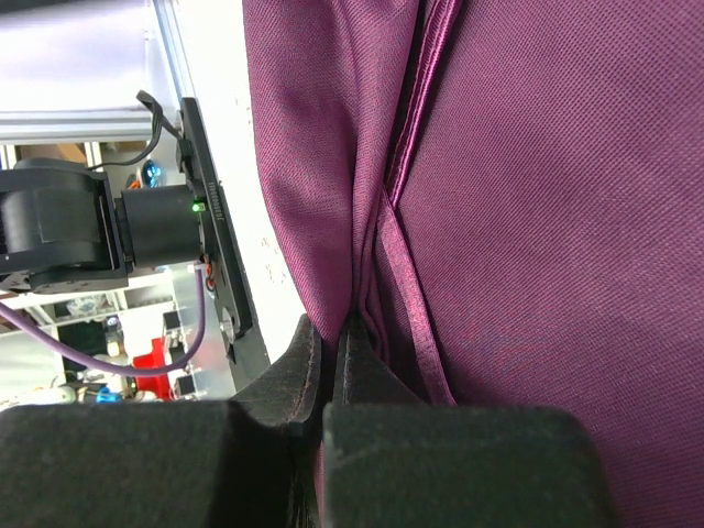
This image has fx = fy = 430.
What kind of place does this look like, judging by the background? A cluttered lab or workshop
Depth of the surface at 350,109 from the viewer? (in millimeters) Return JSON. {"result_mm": 120}
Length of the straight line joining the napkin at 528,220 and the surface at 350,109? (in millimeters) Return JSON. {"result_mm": 60}
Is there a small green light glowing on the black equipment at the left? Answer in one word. Yes
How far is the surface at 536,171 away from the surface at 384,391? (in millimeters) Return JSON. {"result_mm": 52}
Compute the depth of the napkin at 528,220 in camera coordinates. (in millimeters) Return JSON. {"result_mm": 87}
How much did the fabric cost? Can't tell from the photo
